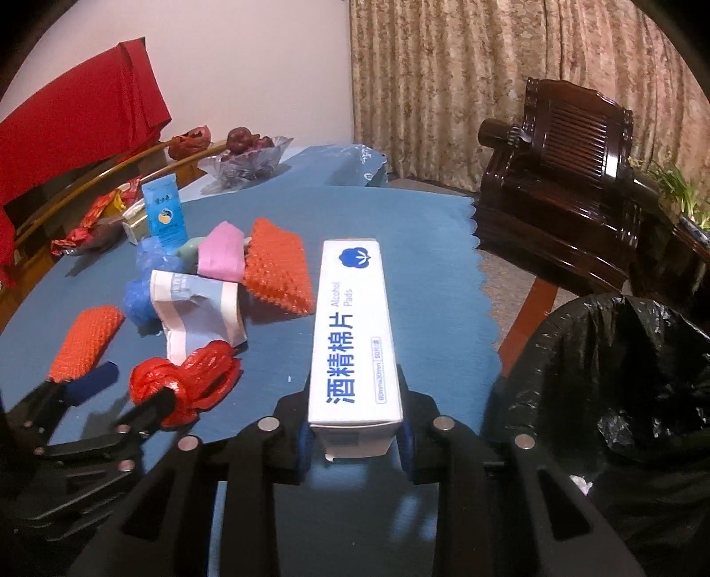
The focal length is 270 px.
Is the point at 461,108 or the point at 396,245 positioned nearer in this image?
the point at 396,245

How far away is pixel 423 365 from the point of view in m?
0.19

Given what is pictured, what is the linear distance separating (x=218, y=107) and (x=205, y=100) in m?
0.11

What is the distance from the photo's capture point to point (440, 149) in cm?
182.1

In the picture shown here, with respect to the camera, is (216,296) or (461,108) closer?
(216,296)

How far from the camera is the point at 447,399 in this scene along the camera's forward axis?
168 mm

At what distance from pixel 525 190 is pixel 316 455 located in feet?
3.93

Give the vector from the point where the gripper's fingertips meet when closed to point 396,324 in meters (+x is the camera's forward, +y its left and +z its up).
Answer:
(0.093, -0.032, 0.019)

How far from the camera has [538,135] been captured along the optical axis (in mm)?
1081

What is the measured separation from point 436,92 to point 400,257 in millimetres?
2052

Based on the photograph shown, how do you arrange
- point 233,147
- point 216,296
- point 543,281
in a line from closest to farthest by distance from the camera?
point 216,296 → point 233,147 → point 543,281

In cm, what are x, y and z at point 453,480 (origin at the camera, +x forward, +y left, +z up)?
(5.3, -2.4, -4.3)

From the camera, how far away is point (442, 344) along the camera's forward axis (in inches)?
8.01

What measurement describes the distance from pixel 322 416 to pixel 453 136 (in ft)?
7.21

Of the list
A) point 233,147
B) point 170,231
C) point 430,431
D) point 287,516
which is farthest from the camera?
point 233,147

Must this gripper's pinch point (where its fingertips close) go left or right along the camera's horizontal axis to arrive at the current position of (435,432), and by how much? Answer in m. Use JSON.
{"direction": "right", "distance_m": 0.023}

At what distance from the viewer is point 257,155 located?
0.54m

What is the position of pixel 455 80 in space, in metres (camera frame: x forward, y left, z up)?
(1.381, -0.730, 1.613)

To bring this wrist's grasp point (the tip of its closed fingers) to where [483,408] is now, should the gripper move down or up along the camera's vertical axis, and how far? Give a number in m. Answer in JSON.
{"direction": "down", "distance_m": 0.034}

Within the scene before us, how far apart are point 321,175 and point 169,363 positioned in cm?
55.4

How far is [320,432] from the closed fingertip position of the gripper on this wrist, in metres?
0.05

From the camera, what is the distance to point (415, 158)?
2.00 metres

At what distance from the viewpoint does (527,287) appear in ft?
3.24

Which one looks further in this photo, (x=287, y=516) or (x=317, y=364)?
(x=287, y=516)

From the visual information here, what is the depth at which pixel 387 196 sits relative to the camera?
398 mm

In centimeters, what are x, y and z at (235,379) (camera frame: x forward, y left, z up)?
(18.8, 9.1, -5.8)

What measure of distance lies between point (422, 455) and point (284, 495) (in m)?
0.11
